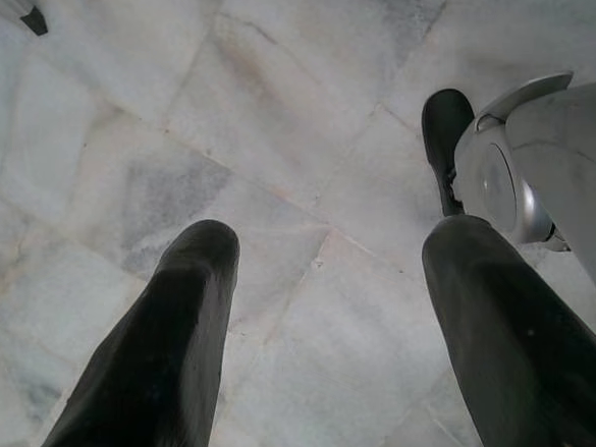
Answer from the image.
Prompt: Let me know the depth of pixel (294, 230).
Response: Depth: 63.6 centimeters.

Prompt: Check whether the distance from the camera to pixel (202, 31) is below 100 centimeters. True or false?
Response: True

Prompt: Estimate the distance between the camera and the floor at (279, 103).
Response: Its depth is about 59.7 centimeters.

Prompt: How far is pixel (242, 426) from where the picture was taken?
Response: I'd estimate 70.7 centimeters.

